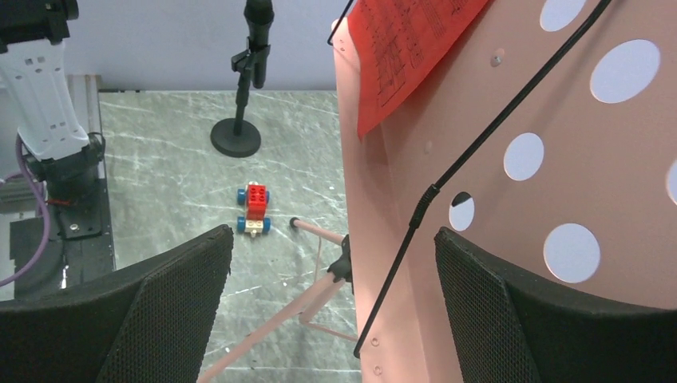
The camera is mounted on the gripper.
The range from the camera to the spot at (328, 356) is 23.0 in.
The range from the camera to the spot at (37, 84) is 15.1 in.
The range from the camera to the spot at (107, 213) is 23.2 in.
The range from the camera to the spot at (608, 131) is 4.4 in.
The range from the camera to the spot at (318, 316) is 24.4 in.
